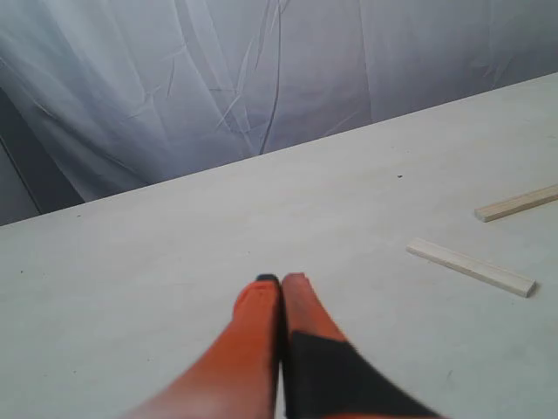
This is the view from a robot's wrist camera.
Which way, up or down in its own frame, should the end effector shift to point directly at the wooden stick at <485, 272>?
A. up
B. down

B.

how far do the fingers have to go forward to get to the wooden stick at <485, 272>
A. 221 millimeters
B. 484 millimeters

A.

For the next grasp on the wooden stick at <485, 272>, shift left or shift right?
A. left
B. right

B.

